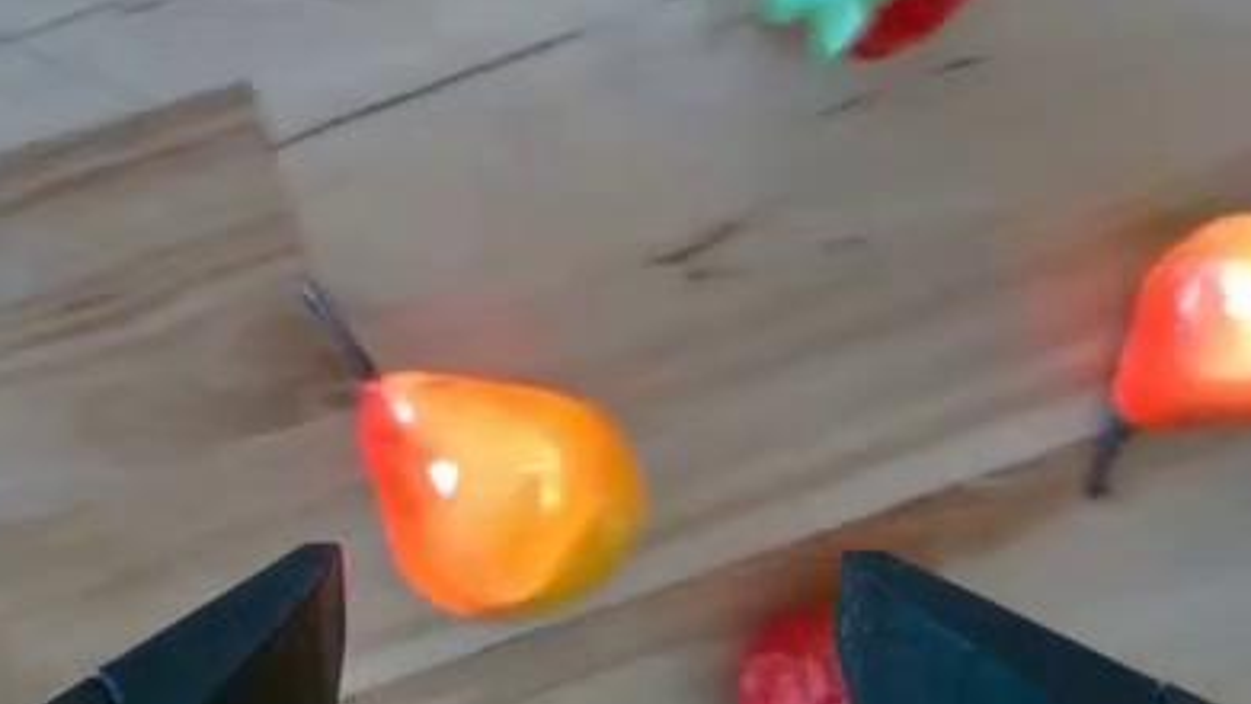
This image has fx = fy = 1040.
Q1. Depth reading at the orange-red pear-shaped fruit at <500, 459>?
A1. 11.8cm

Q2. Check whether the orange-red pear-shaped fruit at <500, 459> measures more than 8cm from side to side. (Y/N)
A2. N

